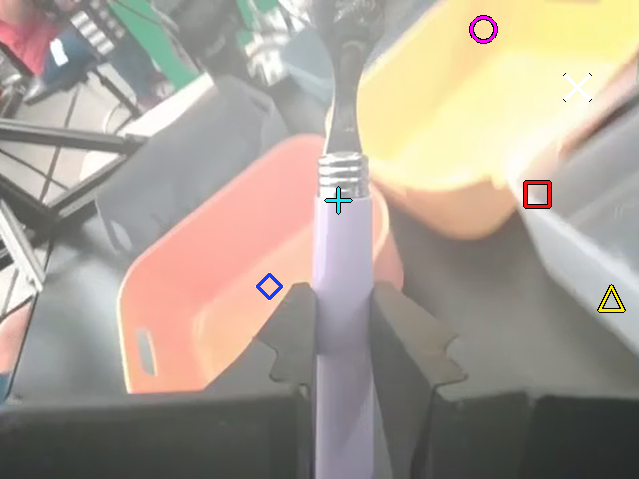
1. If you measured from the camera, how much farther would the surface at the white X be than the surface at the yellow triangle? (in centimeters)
11.5cm
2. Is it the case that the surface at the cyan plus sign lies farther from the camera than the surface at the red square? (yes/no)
No
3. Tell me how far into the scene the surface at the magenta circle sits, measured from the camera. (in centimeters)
37.4cm
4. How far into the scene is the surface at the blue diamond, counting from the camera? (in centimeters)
37.7cm
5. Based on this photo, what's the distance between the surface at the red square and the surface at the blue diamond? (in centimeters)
22.0cm
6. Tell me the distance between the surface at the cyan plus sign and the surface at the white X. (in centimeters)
33.2cm
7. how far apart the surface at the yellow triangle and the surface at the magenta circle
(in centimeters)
25.5cm
